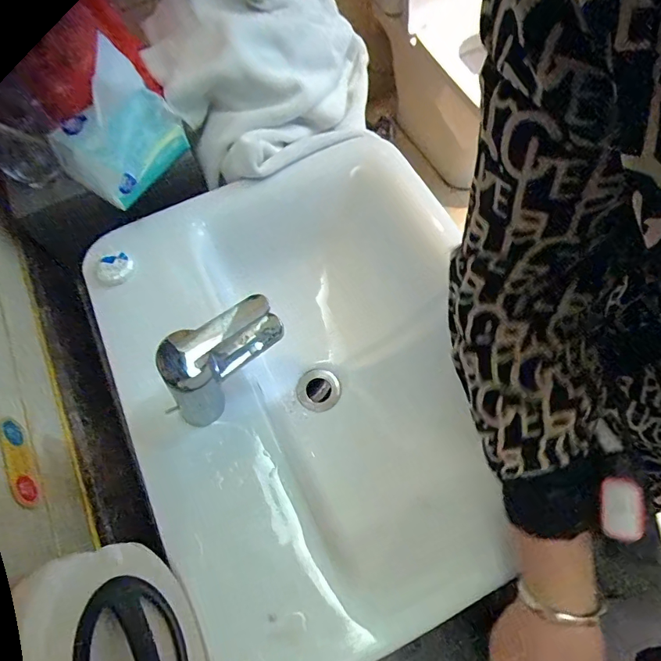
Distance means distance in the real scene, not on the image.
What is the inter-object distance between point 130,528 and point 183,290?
10.94 inches

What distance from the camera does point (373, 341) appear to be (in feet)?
2.027

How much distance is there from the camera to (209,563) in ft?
1.322

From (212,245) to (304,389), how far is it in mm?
225

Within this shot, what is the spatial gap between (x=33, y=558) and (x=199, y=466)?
14.8 cm

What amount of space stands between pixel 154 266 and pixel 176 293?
0.042 metres

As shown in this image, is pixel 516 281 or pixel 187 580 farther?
pixel 187 580

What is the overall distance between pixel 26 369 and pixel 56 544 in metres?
0.174

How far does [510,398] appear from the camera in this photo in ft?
1.005

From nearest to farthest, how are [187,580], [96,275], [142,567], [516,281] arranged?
[516,281] → [142,567] → [187,580] → [96,275]

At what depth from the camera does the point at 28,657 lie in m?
0.251

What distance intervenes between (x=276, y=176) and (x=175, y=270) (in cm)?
17.9

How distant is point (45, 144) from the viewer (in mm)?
493

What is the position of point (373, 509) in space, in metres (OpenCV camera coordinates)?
(0.047, 0.196, 0.485)

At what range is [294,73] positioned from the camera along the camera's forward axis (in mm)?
577

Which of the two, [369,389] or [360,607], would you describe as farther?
[369,389]

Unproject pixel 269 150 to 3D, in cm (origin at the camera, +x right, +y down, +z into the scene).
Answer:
(-8.1, -23.9, 58.9)

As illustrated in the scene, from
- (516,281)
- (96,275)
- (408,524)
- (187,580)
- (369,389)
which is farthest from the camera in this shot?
(369,389)

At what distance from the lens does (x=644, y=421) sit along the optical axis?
1.309 ft

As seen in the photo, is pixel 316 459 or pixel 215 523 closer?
pixel 215 523

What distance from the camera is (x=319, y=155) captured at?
59.9cm

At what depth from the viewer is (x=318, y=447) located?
559 millimetres

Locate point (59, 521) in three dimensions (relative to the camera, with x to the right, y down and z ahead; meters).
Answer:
(-0.243, 0.172, 0.398)
